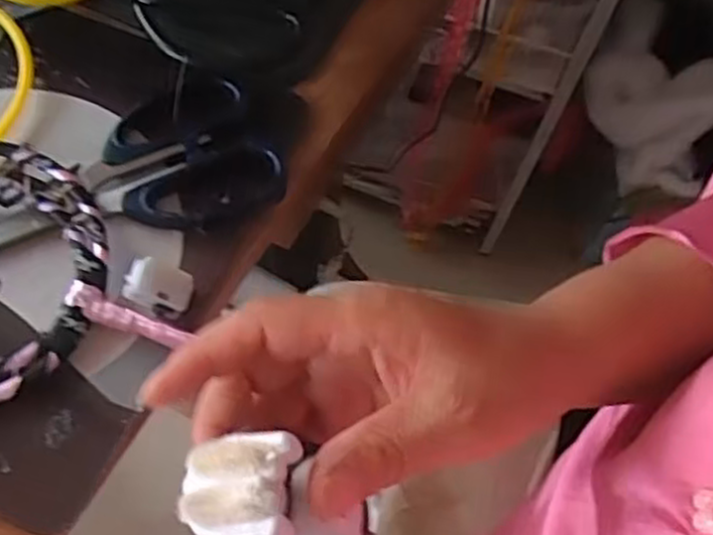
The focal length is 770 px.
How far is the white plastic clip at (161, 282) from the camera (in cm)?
33.4
